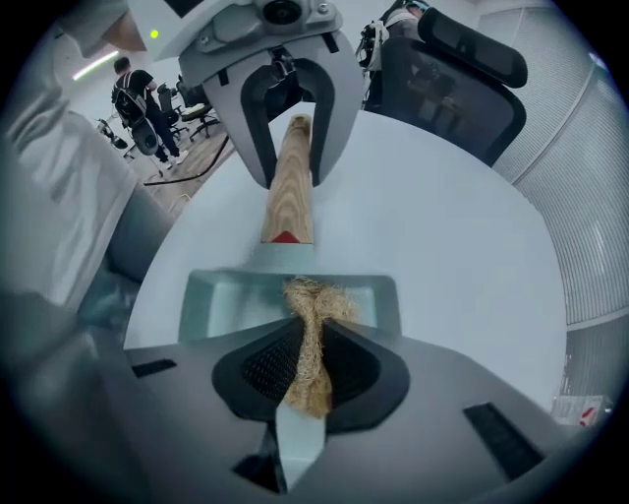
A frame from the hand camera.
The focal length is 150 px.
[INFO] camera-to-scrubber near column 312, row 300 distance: 11.1 cm
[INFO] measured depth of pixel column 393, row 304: 10.6 cm
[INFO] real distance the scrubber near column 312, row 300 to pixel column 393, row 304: 6.4 cm
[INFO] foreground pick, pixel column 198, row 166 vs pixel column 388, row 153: Pixel column 388, row 153
